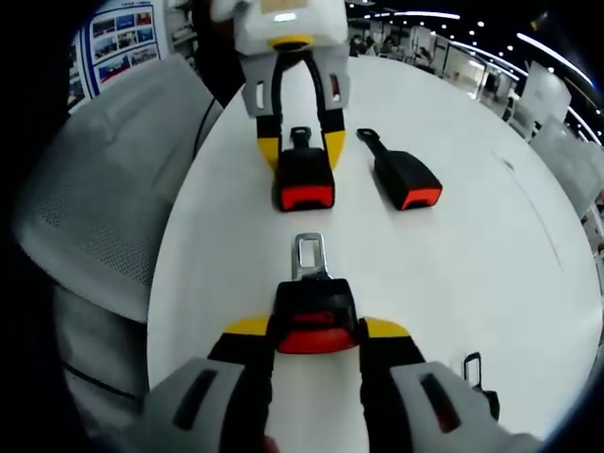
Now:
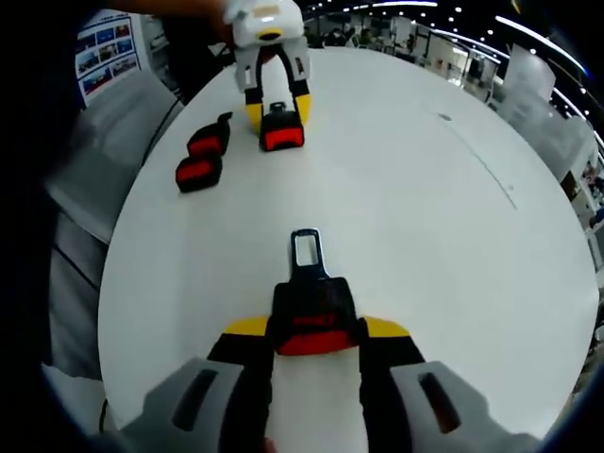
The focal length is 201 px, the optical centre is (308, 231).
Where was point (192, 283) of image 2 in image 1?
[330, 398]
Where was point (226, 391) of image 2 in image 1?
on the gripper
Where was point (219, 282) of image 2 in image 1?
hidden
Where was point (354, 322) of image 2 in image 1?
on the gripper
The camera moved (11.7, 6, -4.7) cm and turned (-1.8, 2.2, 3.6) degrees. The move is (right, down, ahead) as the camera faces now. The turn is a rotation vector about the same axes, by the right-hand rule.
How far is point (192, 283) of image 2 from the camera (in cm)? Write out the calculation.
Same point in image 1: (330, 398)
Lens distortion: too large to triangulate
Depth ≈ 14.8 cm
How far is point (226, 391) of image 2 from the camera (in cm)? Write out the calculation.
Same point in image 1: it moves with the camera, so can't triangulate
Depth ≈ 4.3 cm
